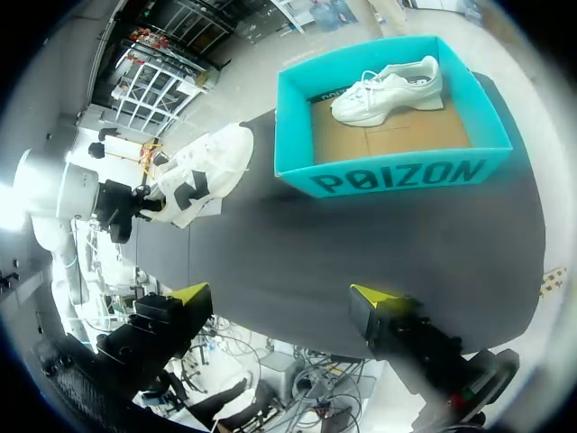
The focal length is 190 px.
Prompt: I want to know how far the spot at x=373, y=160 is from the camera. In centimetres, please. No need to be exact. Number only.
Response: 23

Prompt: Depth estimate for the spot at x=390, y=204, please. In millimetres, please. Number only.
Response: 339

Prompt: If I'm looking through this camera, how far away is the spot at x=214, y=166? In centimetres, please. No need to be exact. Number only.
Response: 32

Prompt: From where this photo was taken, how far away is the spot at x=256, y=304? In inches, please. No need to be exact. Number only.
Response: 20

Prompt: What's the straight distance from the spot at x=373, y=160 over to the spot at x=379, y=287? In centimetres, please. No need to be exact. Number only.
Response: 25

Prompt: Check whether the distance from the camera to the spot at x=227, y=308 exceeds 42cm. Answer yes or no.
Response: Yes.

